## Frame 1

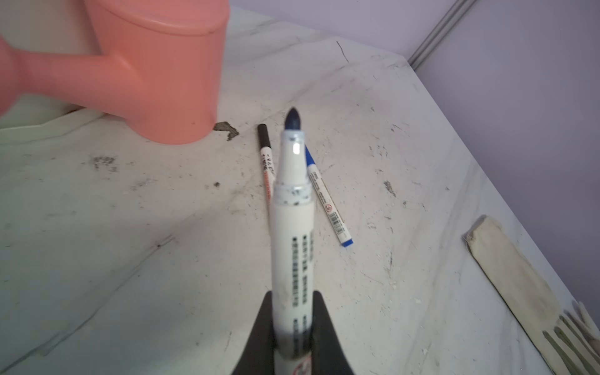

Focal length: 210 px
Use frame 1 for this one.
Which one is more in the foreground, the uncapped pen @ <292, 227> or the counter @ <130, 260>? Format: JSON {"result": "uncapped pen"}
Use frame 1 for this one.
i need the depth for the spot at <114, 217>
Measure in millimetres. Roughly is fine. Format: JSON {"result_mm": 177}
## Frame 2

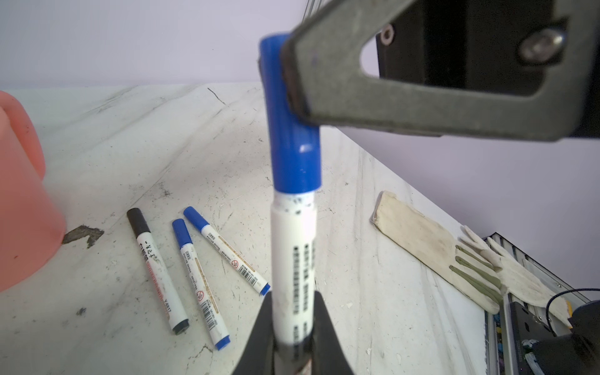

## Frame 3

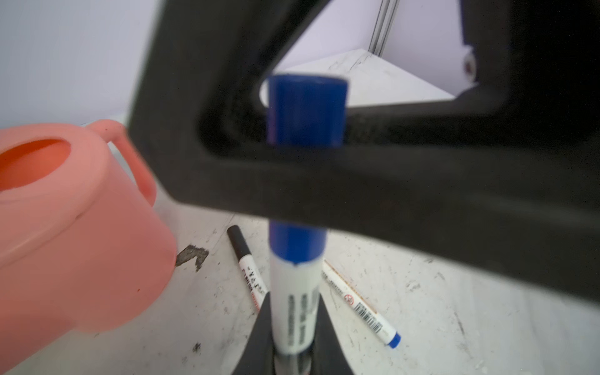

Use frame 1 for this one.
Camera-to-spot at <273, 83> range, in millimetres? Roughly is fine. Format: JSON {"result_mm": 338}
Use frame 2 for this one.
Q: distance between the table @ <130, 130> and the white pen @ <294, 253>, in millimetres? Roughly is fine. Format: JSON {"result_mm": 386}
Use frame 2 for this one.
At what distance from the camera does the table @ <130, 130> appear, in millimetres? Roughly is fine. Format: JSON {"result_mm": 330}
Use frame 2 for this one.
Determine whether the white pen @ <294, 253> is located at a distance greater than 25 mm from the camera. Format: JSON {"result": true}
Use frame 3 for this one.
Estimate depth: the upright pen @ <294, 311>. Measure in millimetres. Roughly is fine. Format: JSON {"result_mm": 60}
